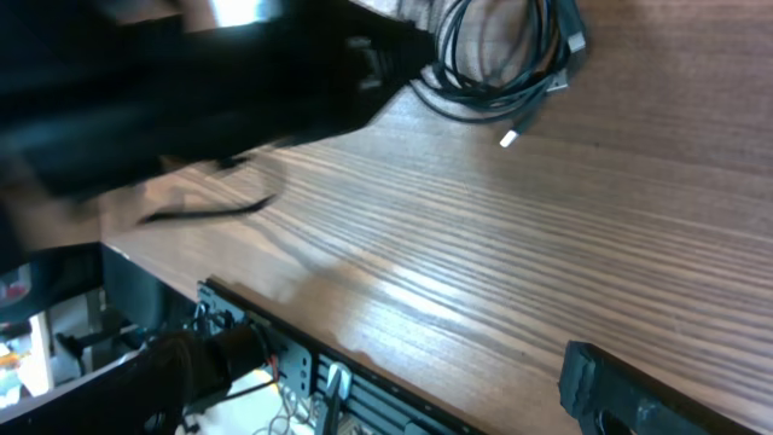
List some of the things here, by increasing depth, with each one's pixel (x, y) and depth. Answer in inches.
black USB cable: [553, 32]; 10.7 in
black office chair: [141, 306]; 59.9 in

